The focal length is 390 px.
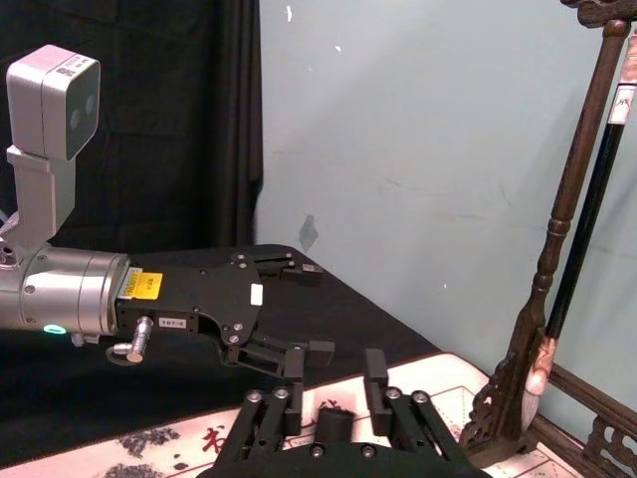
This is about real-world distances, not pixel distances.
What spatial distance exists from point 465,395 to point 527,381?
142 mm

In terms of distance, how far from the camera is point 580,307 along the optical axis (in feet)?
1.16

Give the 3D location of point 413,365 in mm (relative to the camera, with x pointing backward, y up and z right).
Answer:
(-439, -142, 110)

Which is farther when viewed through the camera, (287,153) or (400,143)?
(287,153)

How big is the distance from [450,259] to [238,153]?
1.838 ft

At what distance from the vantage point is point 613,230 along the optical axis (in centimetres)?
32.6

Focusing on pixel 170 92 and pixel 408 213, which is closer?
pixel 408 213

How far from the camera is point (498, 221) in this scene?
41.6 cm

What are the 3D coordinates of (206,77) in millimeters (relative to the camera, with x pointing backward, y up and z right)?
(-827, 343, -232)

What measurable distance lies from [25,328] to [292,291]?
376 mm

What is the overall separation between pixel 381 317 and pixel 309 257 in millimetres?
248

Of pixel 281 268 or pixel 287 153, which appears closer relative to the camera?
pixel 281 268

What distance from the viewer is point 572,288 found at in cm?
24.3

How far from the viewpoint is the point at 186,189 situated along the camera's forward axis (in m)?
0.87

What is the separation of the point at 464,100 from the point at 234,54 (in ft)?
1.78

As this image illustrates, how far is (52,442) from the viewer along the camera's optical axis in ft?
0.98

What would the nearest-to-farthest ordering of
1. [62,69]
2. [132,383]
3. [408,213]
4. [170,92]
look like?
[62,69], [132,383], [408,213], [170,92]

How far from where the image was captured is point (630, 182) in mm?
314

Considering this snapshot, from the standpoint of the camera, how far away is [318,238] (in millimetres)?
723

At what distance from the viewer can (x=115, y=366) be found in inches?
15.52

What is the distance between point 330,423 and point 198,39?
774 mm

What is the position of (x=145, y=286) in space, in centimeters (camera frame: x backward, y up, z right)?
(-27.5, -3.3, -12.0)

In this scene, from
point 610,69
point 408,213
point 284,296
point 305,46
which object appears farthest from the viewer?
point 305,46
